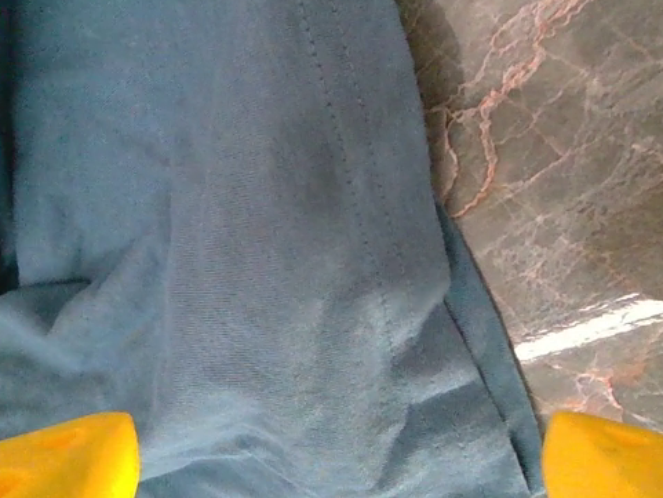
nearest pick (the point at [112, 208], the point at [473, 146]):
the point at [473, 146]
3D dist the point at [4, 186] to the point at [72, 316]:
2 inches
the point at [520, 415] distance to camera:
5 inches
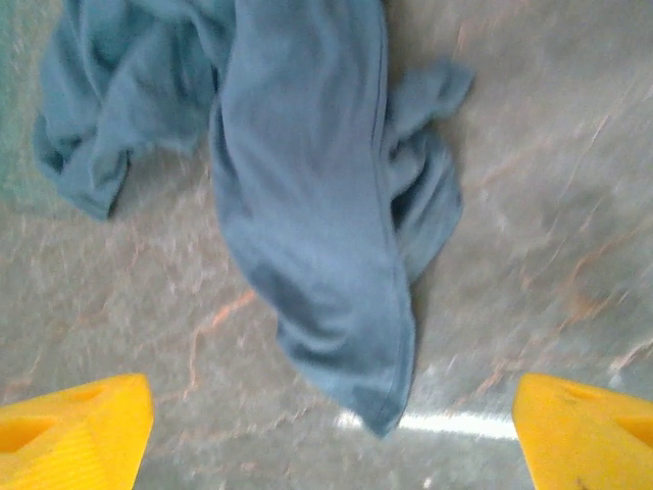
nearest pick (the point at [102, 29], the point at [273, 119]):
the point at [273, 119]
3D dist the point at [102, 184] to the point at [54, 298]:
7 inches
the point at [257, 236] distance to camera:
8 inches
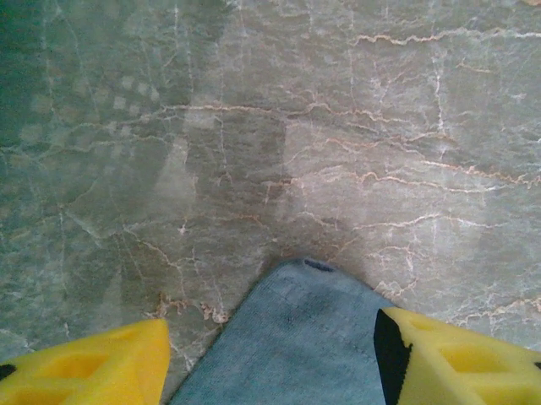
3D dist the point at [241, 324] to the point at [292, 278]:
1 inch
the point at [319, 250] distance to camera:
4 inches
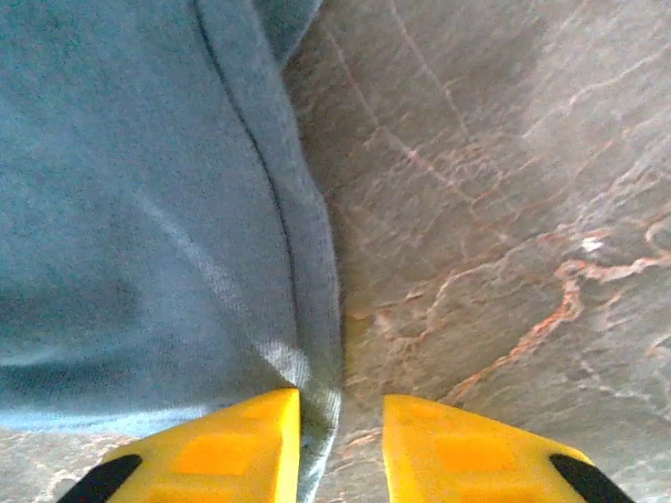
3D dist the point at [636, 411] to the point at [177, 284]:
4 inches
the point at [39, 373] distance to camera:
4 inches
